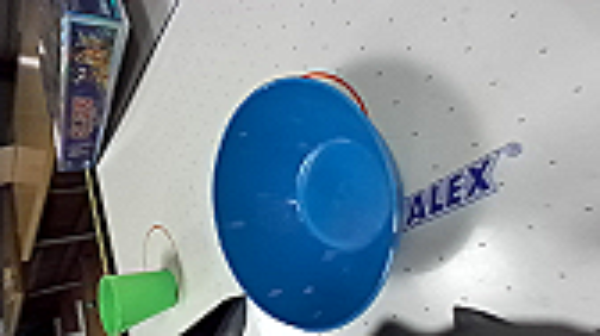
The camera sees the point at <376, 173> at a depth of 227 millimeters.
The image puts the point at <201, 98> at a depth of 390 millimeters.
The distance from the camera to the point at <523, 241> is 167 millimeters.
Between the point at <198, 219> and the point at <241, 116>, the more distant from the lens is the point at <198, 219>.
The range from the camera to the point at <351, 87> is 240 millimeters.
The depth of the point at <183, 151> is 426 millimeters.
